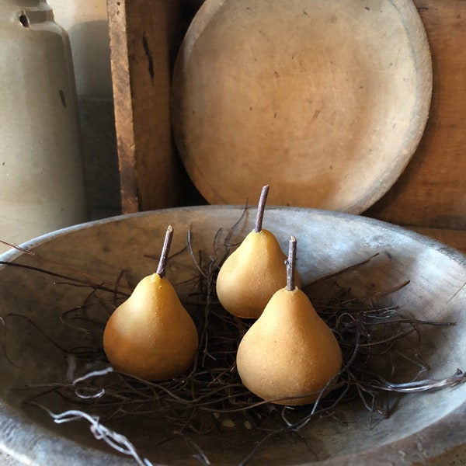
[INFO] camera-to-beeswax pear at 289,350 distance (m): 0.381
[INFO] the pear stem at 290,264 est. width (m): 0.005
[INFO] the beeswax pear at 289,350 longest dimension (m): 0.087
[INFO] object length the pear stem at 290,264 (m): 0.028
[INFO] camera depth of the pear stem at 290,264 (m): 0.380
